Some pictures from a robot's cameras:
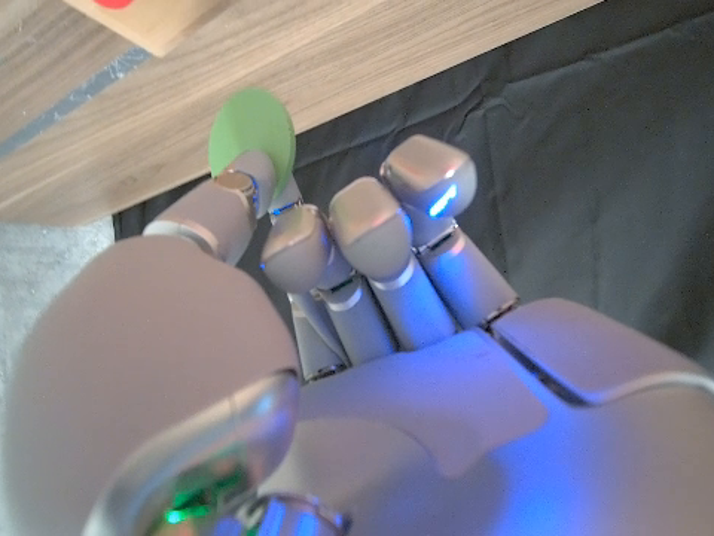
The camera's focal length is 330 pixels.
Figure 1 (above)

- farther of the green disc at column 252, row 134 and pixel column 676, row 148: Pixel column 676, row 148
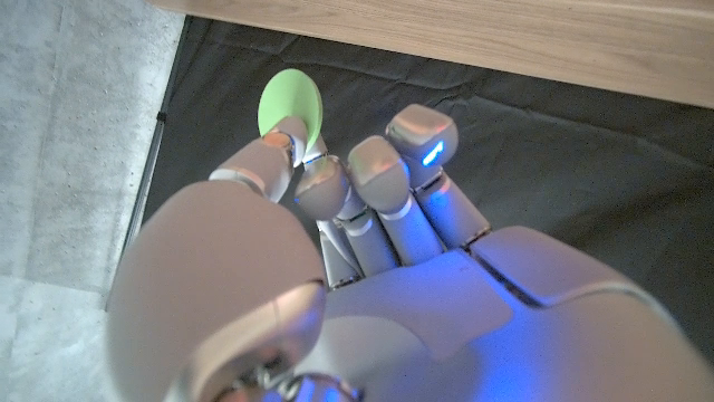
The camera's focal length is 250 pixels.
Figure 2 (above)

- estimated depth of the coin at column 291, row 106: 5.0 inches
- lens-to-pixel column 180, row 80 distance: 26.9 inches
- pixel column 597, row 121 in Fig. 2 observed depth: 17.0 inches
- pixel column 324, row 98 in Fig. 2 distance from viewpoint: 22.3 inches
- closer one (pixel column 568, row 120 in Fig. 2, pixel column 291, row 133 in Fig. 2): Pixel column 291, row 133 in Fig. 2
